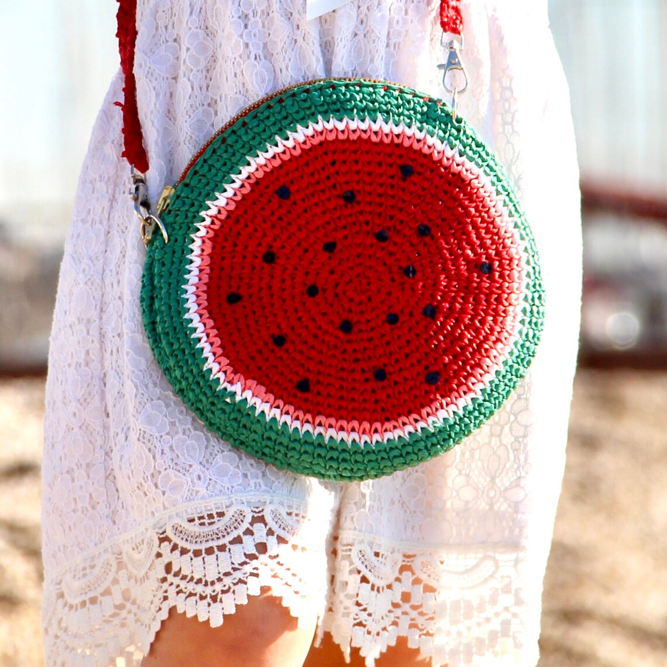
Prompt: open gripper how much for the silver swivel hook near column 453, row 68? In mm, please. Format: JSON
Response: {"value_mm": 13}

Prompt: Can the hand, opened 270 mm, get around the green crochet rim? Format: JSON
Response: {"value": true}

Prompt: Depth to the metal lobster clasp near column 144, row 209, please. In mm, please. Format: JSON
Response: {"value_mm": 659}

